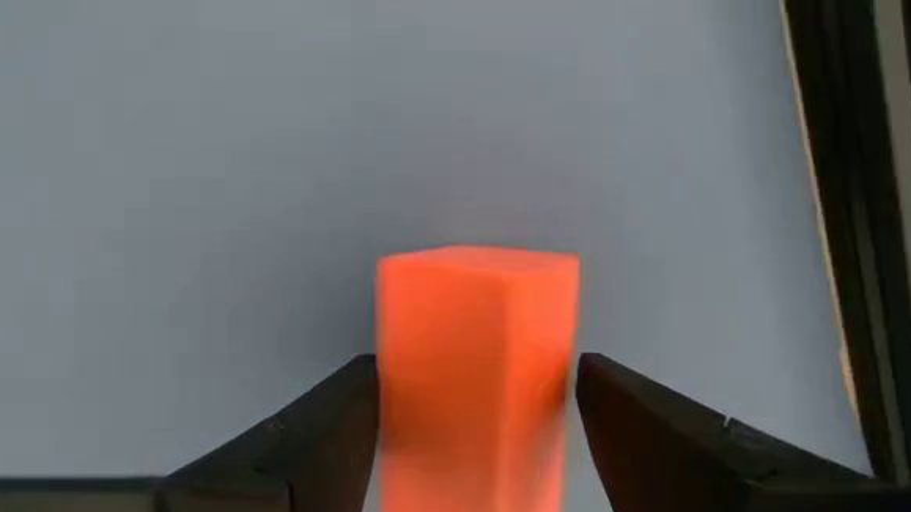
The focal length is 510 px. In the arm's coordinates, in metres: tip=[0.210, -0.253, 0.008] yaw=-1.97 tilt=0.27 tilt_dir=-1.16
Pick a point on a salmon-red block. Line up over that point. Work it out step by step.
Salmon-red block: at (477, 394)
Going straight down, the gripper lands at: (478, 372)
Offset right in the picture ≈ -0.006 m
Offset up in the picture ≈ 0.005 m, ignoring height (the point only appears below the landing spot because of the viewpoint)
Picture right, in the arm's axes = (cos(yaw), sin(yaw)) = (cos(-1.97), sin(-1.97)) = (-0.389, -0.921)
Picture up, in the arm's axes = (-sin(yaw), cos(yaw)) = (0.921, -0.389)
Move = offset right × picture right + offset up × picture up = -0.006 × (-0.389, -0.921) + 0.005 × (0.921, -0.389) = (0.007, 0.004) m
New position = tip + move = (0.210, -0.253) + (0.007, 0.004) = (0.217, -0.249) m
Length of the move = √(0.007² + 0.004²) = 0.008 m
Lined up already (within 0.02 m)? 0.008 < 0.02, so yes
